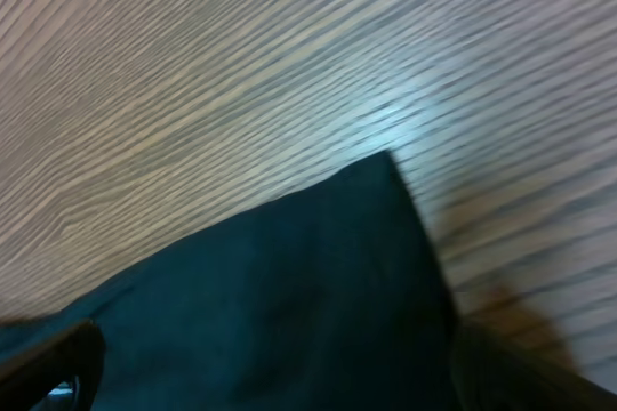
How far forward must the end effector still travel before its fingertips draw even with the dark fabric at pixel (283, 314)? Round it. About 6 cm.
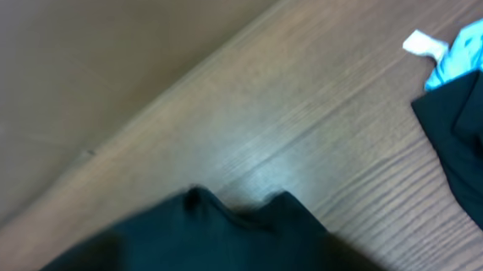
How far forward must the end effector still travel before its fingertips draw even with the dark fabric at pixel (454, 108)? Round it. About 23 cm.
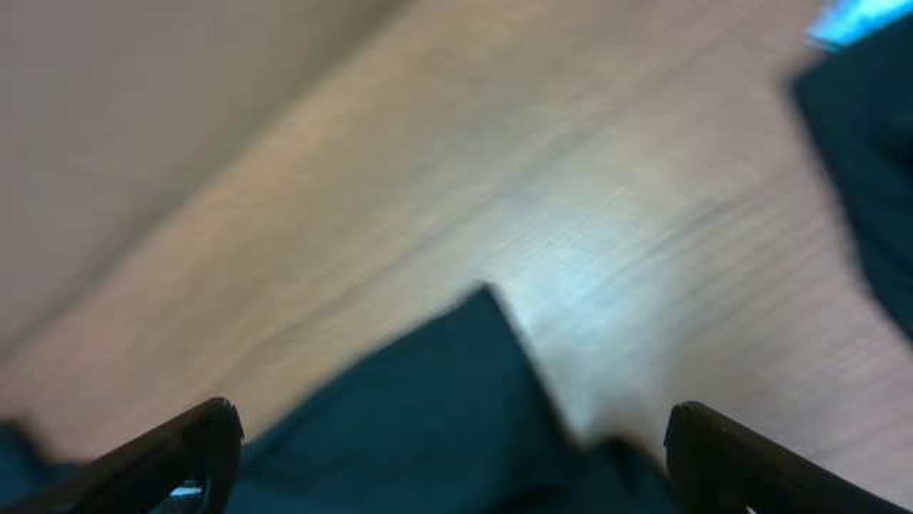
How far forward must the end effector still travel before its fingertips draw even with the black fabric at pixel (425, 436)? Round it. About 15 cm.
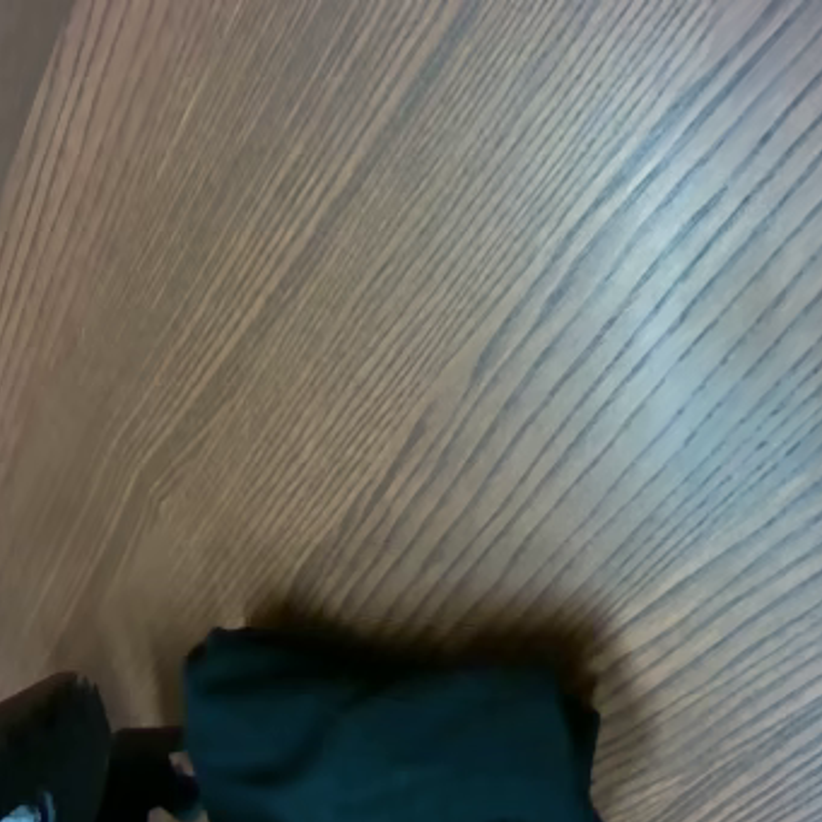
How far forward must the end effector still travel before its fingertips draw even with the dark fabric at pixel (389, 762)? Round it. About 17 cm.
